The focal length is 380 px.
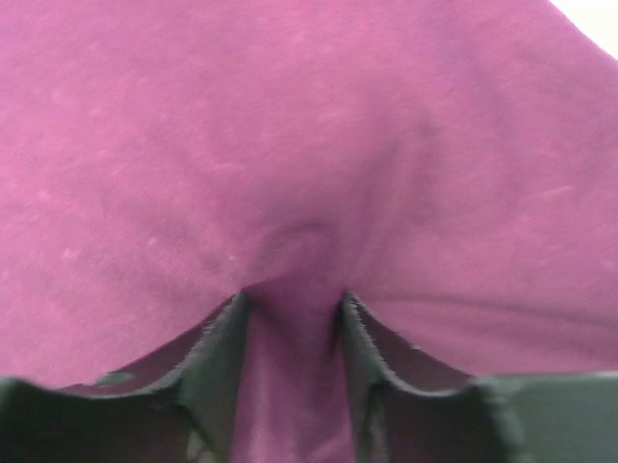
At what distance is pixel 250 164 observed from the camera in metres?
0.15

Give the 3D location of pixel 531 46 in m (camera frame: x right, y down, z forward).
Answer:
(0.081, -0.070, 0.139)

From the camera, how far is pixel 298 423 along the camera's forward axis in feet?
0.50

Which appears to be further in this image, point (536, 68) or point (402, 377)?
point (536, 68)

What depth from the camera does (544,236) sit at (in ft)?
0.48

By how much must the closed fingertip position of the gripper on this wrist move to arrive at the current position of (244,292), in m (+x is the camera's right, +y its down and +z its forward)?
(-0.018, -0.003, -0.008)

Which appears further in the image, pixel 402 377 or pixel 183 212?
pixel 183 212

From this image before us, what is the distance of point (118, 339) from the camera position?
14.9 cm

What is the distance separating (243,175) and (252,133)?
0.02 m

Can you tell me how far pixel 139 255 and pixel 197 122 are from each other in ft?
0.19

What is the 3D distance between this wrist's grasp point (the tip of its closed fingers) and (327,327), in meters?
0.02

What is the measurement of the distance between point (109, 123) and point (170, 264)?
0.194 feet

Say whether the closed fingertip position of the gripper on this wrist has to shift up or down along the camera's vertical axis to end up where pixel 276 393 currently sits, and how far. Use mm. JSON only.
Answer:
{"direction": "down", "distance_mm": 39}

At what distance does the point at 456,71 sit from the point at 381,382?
0.12 metres

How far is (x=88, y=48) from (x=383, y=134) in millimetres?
114

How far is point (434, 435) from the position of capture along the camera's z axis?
4.7 centimetres

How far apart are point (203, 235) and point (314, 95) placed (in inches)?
2.72

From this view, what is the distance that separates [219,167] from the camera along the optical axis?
0.15m

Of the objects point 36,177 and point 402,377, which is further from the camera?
point 36,177

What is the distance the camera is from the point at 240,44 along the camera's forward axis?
5.59 inches

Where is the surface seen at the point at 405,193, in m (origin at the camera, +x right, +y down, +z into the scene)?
(0.035, -0.016, 0.146)

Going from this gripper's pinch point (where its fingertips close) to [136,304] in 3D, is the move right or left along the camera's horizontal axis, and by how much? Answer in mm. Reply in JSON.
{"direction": "left", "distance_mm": 63}

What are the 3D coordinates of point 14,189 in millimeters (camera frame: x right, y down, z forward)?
(-116, -17, 143)

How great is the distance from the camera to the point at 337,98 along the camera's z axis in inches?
5.26

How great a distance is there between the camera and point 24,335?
0.15m
